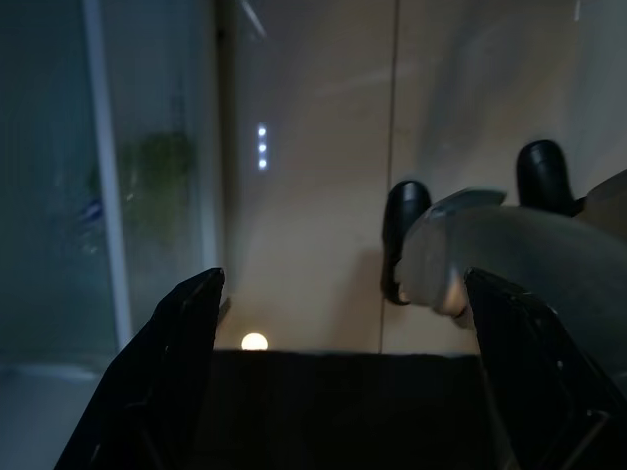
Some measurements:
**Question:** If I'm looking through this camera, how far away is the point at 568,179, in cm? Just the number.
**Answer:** 58.2

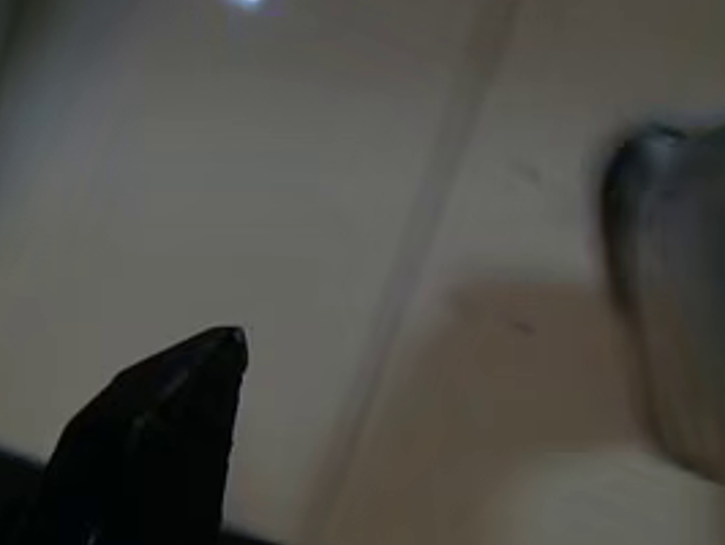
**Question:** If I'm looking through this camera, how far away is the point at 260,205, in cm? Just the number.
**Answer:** 61.2

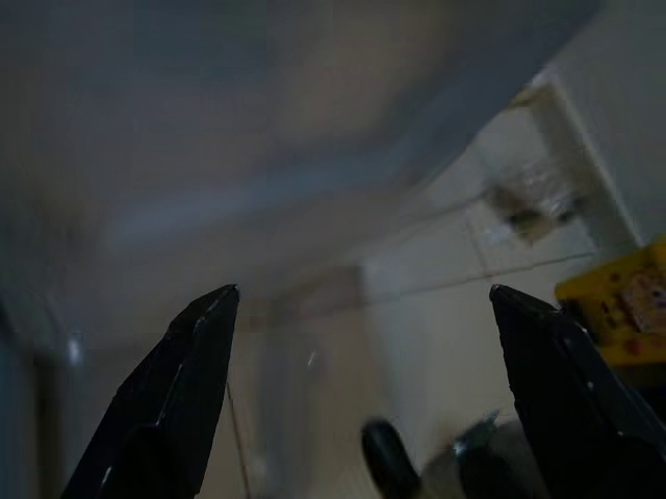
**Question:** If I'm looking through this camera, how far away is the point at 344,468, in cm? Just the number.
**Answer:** 66.8

